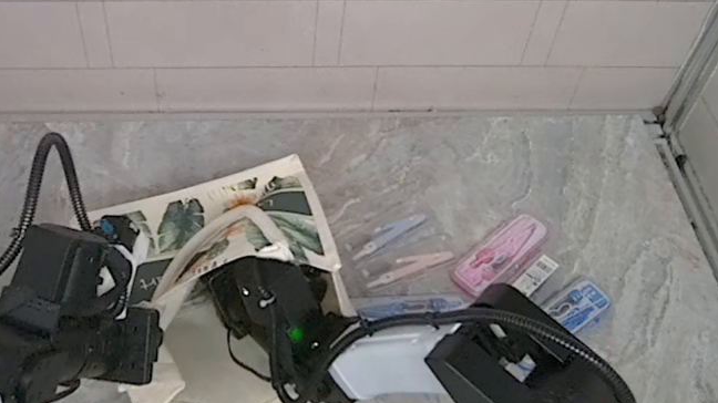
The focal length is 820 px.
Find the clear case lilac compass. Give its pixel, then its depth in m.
(380, 236), 1.065 m
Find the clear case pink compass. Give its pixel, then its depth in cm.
(403, 267), 103.4 cm
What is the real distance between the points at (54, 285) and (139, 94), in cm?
66.5
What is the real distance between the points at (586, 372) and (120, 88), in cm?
82.5
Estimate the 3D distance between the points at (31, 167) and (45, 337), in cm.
12.9
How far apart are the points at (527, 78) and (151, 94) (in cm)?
55.9
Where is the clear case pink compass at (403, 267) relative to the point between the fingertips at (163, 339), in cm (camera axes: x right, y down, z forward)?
28.0, -4.8, 22.6
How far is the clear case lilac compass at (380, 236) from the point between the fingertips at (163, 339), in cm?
37.2
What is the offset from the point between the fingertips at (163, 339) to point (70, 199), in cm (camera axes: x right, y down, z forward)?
-7.1, -14.0, -9.6
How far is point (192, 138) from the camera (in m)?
1.182
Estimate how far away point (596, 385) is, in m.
0.571
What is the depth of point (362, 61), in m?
1.182
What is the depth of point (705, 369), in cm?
95.2
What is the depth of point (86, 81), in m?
1.207
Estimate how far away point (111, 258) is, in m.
0.652
